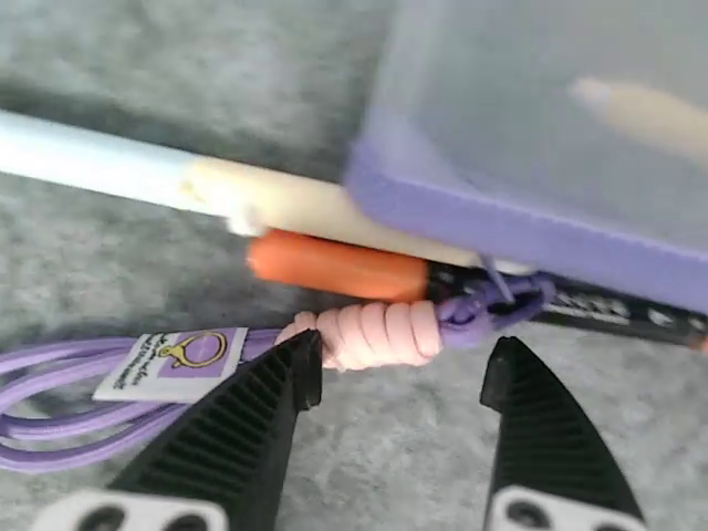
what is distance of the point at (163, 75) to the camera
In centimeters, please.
11 cm
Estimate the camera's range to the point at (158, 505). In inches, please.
3 in
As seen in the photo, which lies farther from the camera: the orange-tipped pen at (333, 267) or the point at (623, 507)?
the orange-tipped pen at (333, 267)
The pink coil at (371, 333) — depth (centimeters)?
12 cm
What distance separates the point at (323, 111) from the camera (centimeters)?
11 cm
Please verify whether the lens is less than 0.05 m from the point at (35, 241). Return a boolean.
false
